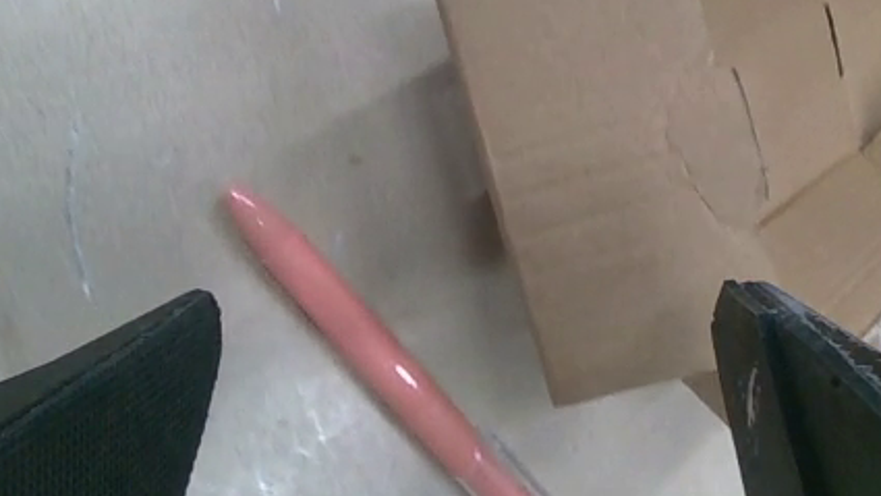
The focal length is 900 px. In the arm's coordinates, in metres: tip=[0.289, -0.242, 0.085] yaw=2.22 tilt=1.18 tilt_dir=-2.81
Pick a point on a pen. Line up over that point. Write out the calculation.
Pen: at (388, 370)
Going straight down, the gripper lands at: (305, 309)
Offset right in the image ≈ 0.022 m
Offset up in the image ≈ -0.014 m
Image right, in the arm's axes = (cos(yaw), sin(yaw)) = (cos(2.22), sin(2.22)) = (-0.605, 0.797)
Image up, in the arm's axes = (-sin(yaw), cos(yaw)) = (-0.797, -0.605)
Move = offset right × image right + offset up × image up = 0.022 × (-0.605, 0.797) + (-0.014) × (-0.797, -0.605) = (-0.002, 0.026) m
Goal = tip + move = (0.289, -0.242) + (-0.002, 0.026) = (0.287, -0.216) m
Length of the move = √((-0.002)² + 0.026²) = 0.026 m
Lined up already (within 0.02 m)? 0.026 ≥ 0.02, so no
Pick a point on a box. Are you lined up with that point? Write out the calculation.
Box: at (620, 59)
Going straight down, the gripper lands at: (305, 309)
Offset right in the image ≈ 0.034 m
Offset up in the image ≈ 0.048 m
Image right, in the arm's axes = (cos(yaw), sin(yaw)) = (cos(2.22), sin(2.22)) = (-0.605, 0.797)
Image up, in the arm's axes = (-sin(yaw), cos(yaw)) = (-0.797, -0.605)
Move = offset right × image right + offset up × image up = 0.034 × (-0.605, 0.797) + 0.048 × (-0.797, -0.605) = (-0.059, -0.002) m
Goal = tip + move = (0.289, -0.242) + (-0.059, -0.002) = (0.230, -0.244) m
Length of the move = √((-0.059)² + (-0.002)²) = 0.059 m
Lined up (within 0.02 m)? 0.059 ≥ 0.02, so no
